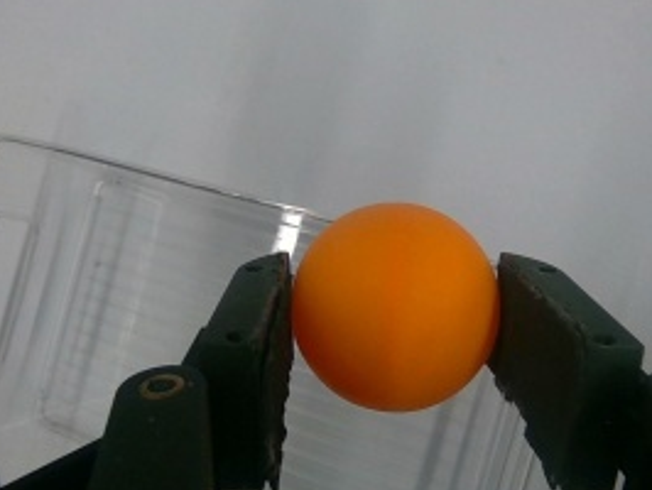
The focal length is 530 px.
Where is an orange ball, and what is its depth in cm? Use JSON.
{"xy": [395, 295], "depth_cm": 8.1}
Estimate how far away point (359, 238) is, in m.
0.09
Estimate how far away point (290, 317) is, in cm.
9.4
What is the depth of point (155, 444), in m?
0.06
